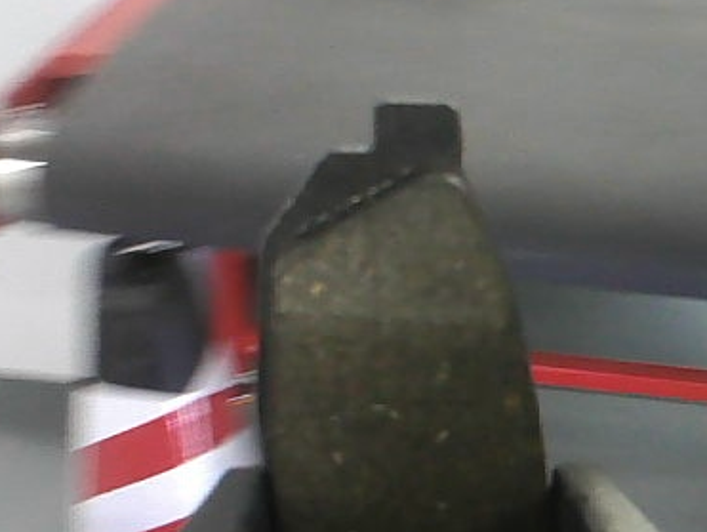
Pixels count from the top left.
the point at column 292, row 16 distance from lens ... 92.8 cm
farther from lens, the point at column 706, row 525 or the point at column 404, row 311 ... the point at column 706, row 525
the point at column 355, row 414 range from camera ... 11.1 cm
